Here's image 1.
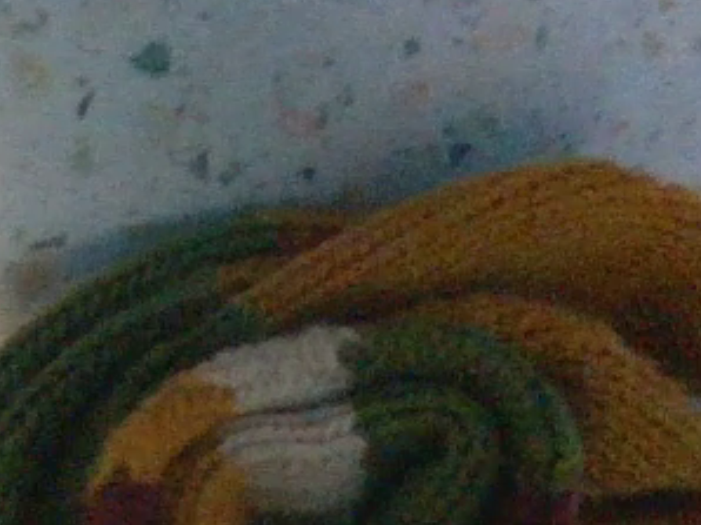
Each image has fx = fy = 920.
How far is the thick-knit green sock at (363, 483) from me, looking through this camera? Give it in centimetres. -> 6.6
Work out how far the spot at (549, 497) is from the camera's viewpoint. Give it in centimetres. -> 6.5
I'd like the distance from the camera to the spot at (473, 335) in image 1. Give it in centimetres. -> 6.7
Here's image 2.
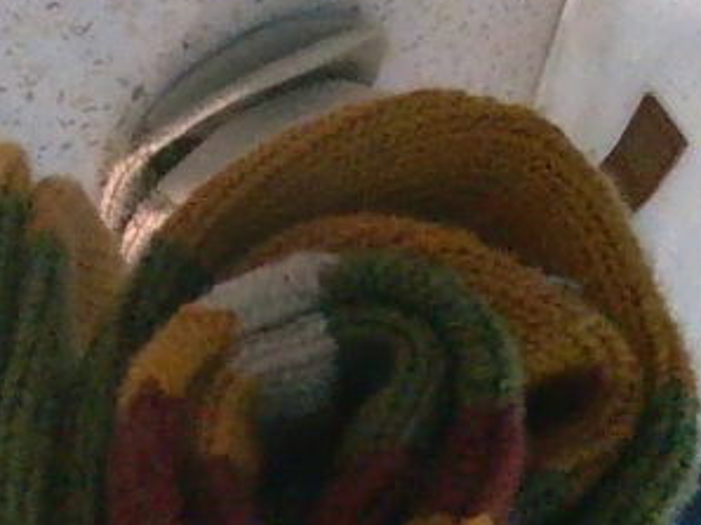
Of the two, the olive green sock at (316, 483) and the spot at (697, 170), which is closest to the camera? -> olive green sock at (316, 483)
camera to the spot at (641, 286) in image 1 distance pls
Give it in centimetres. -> 7.6
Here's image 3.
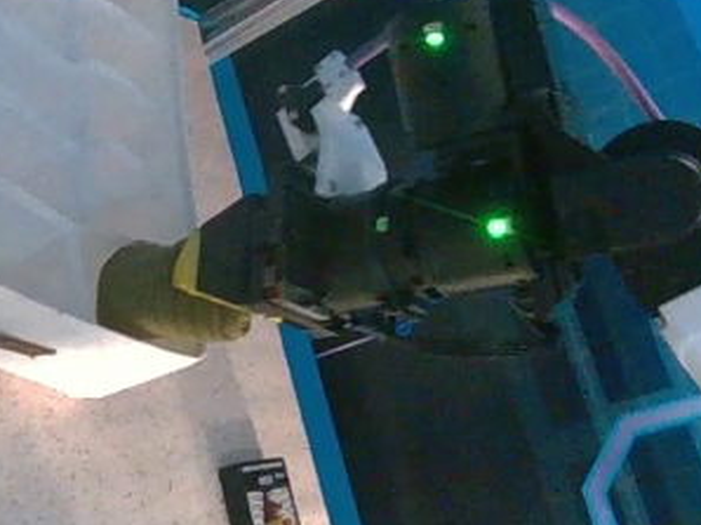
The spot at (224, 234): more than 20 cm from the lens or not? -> yes
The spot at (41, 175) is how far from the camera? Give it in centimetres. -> 50.1
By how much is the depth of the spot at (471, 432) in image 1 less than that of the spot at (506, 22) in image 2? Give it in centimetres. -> 21.9
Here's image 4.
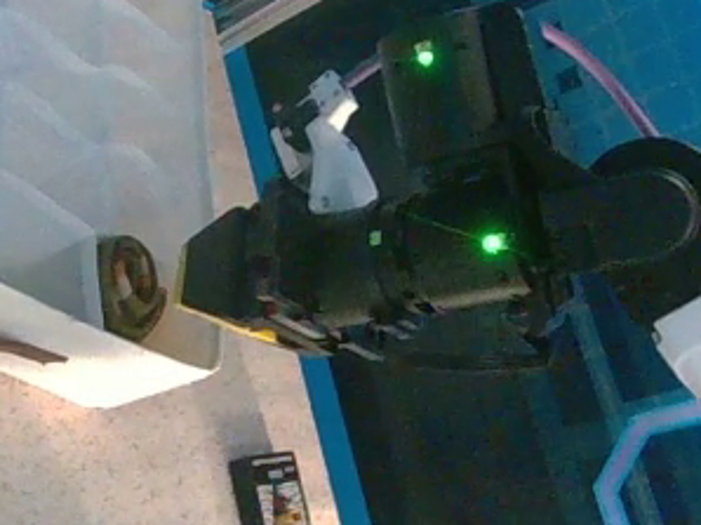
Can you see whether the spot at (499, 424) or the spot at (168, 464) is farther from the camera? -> spot at (499, 424)
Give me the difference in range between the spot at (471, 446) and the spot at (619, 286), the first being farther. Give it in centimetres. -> 45.5
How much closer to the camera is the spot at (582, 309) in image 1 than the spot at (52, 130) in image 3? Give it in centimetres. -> 44.9
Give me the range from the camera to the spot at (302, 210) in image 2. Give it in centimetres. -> 7.5
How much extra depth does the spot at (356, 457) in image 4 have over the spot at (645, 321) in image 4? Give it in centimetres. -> 50.6
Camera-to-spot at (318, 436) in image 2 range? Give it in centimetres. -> 6.9
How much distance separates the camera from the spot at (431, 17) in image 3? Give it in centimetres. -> 39.0
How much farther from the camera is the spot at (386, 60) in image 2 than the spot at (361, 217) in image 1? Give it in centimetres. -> 18.7
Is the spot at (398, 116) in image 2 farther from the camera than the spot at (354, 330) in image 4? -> no
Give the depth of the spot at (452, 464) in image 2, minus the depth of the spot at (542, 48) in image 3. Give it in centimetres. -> -32.2
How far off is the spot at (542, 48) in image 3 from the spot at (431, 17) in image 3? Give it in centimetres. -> 4.7
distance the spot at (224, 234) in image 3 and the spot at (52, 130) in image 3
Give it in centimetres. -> 14.3
